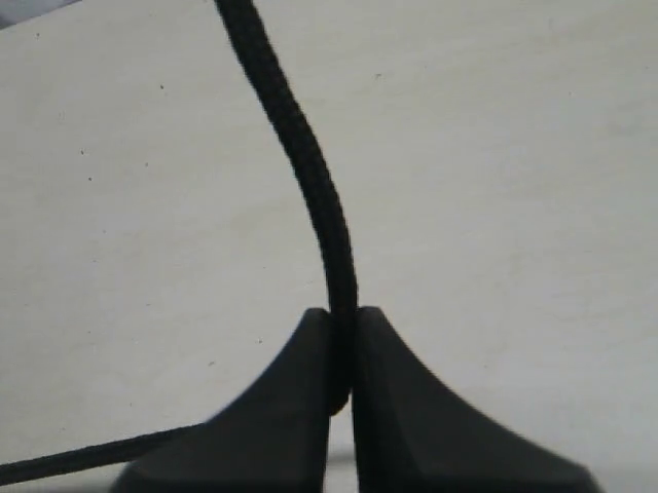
Of the pair the surface at (470,222) and the surface at (327,159), the one farther out is the surface at (327,159).
In terms of distance to the camera, between the surface at (403,223) and the surface at (423,447) the larger belongs to the surface at (403,223).
In camera coordinates, the surface at (552,213) has a depth of 23 centimeters.
Between the surface at (584,324) and the surface at (602,172), the distance is 7 centimeters.
In this image, the depth of the surface at (602,172) is roughly 23 centimeters.
In camera coordinates, the surface at (584,324) has a depth of 20 centimeters.
The surface at (470,222) lies at a distance from the surface at (327,159) of about 9 centimeters.
A string stretched from the surface at (552,213) to the surface at (403,223) would measure 7 centimeters.
